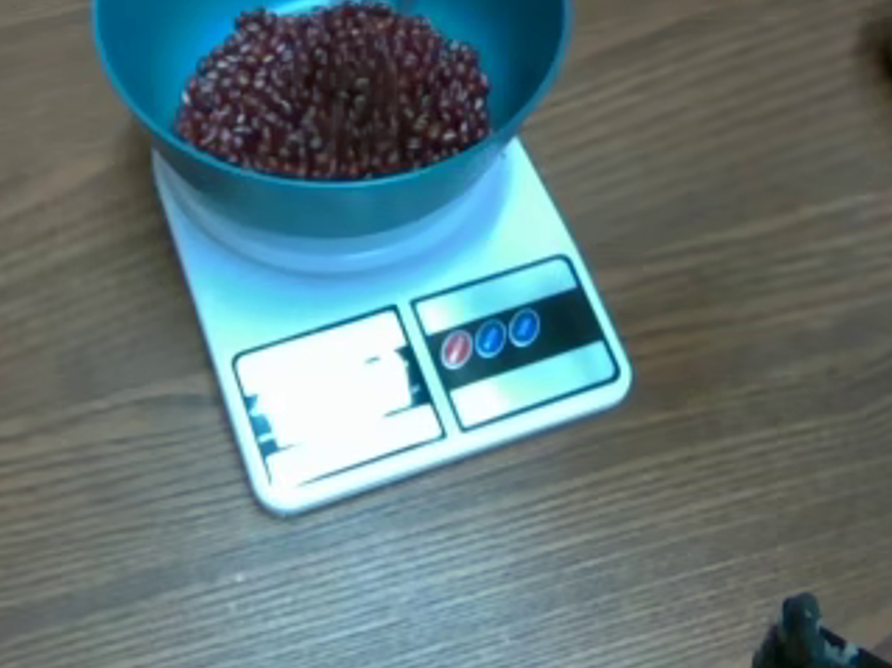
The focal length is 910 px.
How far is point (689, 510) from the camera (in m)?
0.345
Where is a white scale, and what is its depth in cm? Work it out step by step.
Location: (415, 342)
Endpoints: (209, 341), (561, 223)
Span in pixels = sqrt((561 - 209)**2 + (341 - 223)**2) = 371 px
Actual span ~ 15.1 cm
Distance from the camera = focal length * actual span / span in pixels = 910 * 15.1 / 371 = 37.0 cm
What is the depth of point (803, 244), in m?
0.396
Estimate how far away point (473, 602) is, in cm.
33.0
